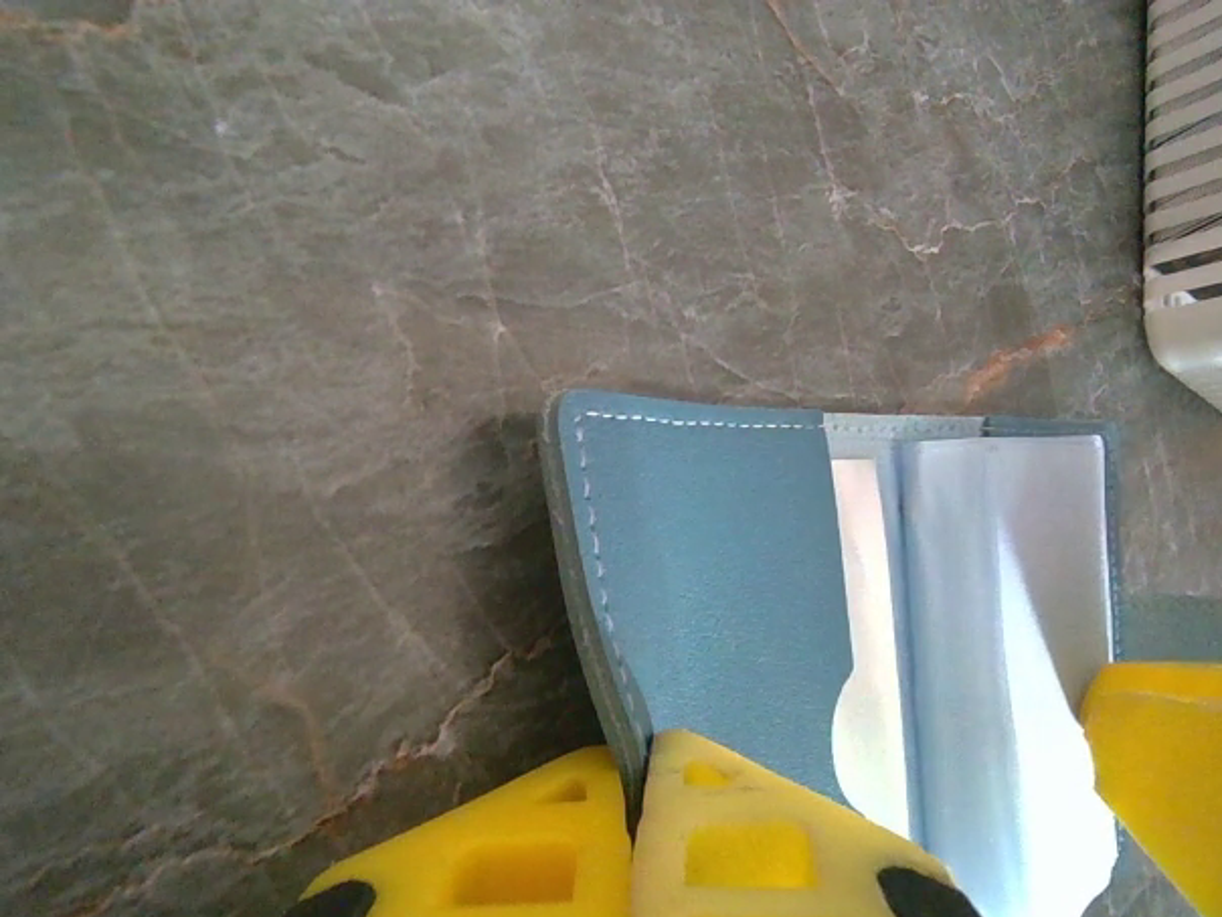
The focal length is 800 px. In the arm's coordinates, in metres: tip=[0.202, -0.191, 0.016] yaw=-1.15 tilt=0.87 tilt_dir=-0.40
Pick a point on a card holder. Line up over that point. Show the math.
Card holder: at (699, 588)
Spot straight below the gripper: (604, 769)
Gap right in the image ≈ 0.010 m
Gap up in the image ≈ 0.022 m
Image right, in the arm's axes = (cos(yaw), sin(yaw)) = (cos(-1.15), sin(-1.15)) = (0.408, -0.913)
Image up, in the arm's axes = (-sin(yaw), cos(yaw)) = (0.913, 0.408)
Move = gap right · image right + gap up · image up = 0.010 · (0.408, -0.913) + 0.022 · (0.913, 0.408) = (0.024, 0.000) m
Goal = tip + move = (0.202, -0.191) + (0.024, 0.000) = (0.226, -0.191) m
Distance to move = √(0.024² + 0.000²) = 0.024 m
Lined up to begin with (within 0.02 m)? 0.024 ≥ 0.02, so no
